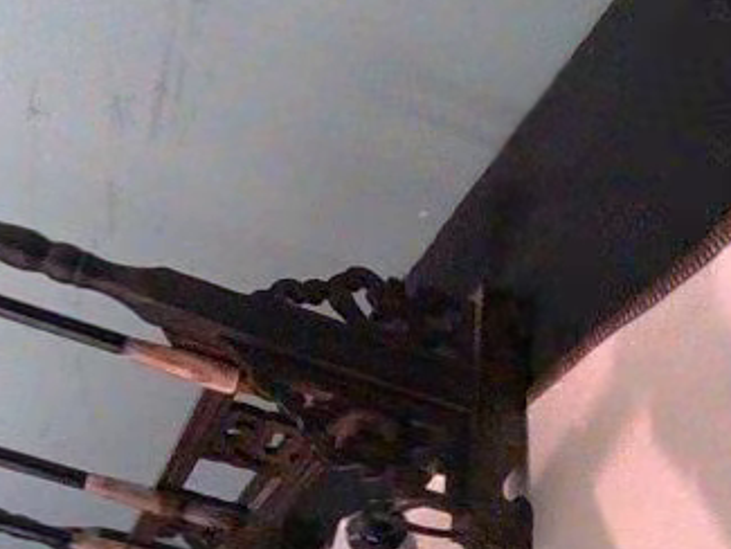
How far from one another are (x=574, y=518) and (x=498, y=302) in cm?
9.7

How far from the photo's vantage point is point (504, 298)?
1.093ft

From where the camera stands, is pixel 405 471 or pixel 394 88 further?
pixel 394 88

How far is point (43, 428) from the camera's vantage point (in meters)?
0.754

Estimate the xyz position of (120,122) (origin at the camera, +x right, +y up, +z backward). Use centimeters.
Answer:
(-12.5, 7.7, -45.2)

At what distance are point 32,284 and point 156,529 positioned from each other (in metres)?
0.221

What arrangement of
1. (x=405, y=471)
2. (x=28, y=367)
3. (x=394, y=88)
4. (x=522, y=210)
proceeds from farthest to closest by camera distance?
(x=28, y=367), (x=394, y=88), (x=522, y=210), (x=405, y=471)

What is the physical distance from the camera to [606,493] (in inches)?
9.63

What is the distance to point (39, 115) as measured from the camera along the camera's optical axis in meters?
0.454

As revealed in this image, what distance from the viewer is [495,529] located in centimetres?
27.4

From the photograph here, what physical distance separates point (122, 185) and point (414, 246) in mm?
167

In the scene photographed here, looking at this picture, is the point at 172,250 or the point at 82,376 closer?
the point at 172,250

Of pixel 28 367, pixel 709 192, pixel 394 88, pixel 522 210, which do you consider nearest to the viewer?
pixel 709 192

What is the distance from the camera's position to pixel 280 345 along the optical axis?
0.924ft

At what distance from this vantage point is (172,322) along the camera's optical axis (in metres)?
0.279

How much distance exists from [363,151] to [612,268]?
0.624ft

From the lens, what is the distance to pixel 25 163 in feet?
1.586

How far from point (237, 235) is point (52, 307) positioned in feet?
0.552

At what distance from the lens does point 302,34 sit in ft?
1.301

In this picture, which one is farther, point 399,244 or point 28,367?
point 28,367

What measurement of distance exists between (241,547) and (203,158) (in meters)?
0.203

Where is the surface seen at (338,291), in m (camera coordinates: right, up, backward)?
(-0.009, -0.006, -0.305)

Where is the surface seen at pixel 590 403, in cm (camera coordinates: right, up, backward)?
(6.8, -3.9, -26.8)
